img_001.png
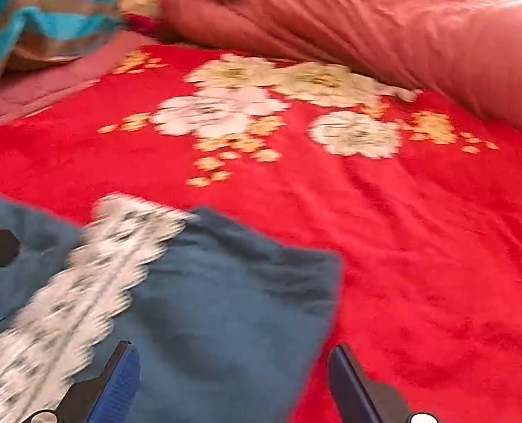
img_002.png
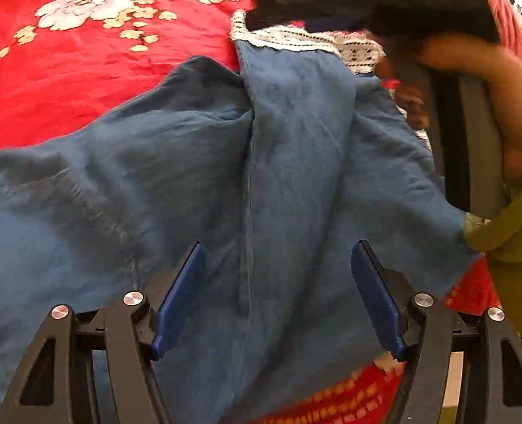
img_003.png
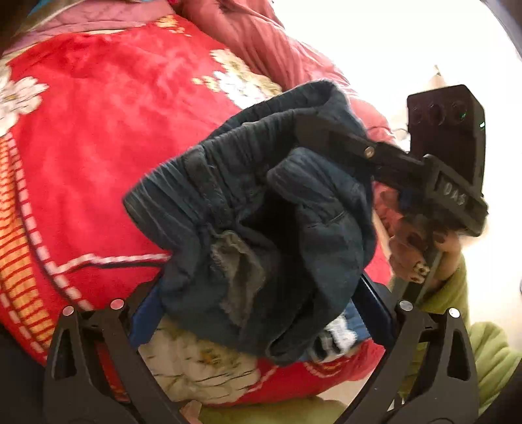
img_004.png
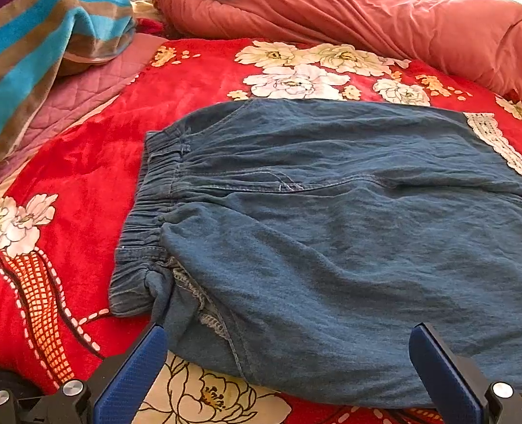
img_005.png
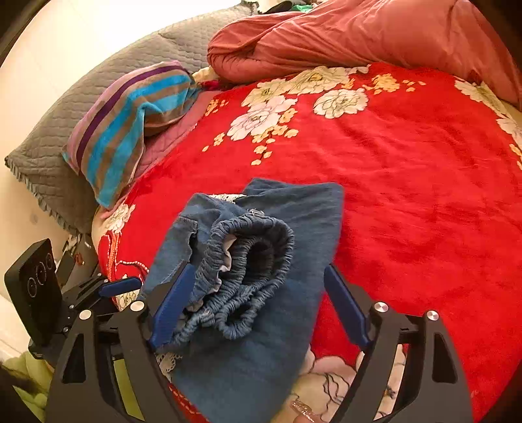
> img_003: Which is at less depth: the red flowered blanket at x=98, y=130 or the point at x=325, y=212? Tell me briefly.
the point at x=325, y=212
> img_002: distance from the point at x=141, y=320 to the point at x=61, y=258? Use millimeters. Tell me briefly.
It comes to 70 mm.
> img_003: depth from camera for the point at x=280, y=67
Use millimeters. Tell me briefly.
Depth: 525 mm.
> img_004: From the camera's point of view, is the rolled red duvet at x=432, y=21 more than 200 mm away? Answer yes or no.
yes
